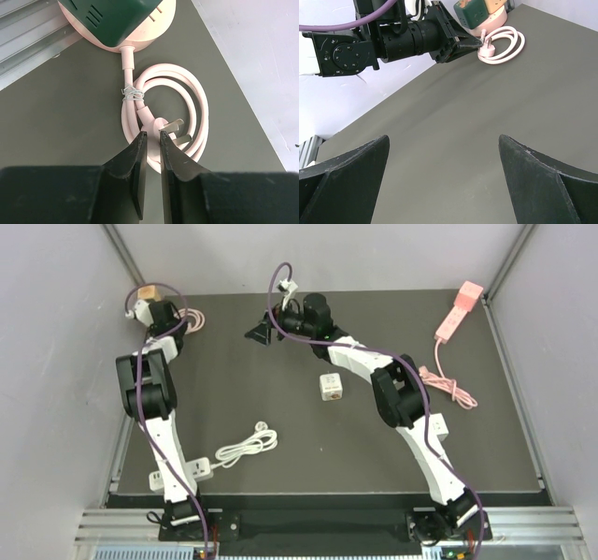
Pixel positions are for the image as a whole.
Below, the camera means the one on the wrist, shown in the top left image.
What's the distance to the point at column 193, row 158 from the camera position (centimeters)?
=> Approximately 19.9cm.
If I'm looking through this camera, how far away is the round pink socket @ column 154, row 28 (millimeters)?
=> Approximately 154mm.
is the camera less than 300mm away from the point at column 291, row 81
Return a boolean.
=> True
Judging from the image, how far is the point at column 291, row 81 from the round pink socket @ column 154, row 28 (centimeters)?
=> Approximately 17.6cm.
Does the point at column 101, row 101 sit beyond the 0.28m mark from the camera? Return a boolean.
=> False
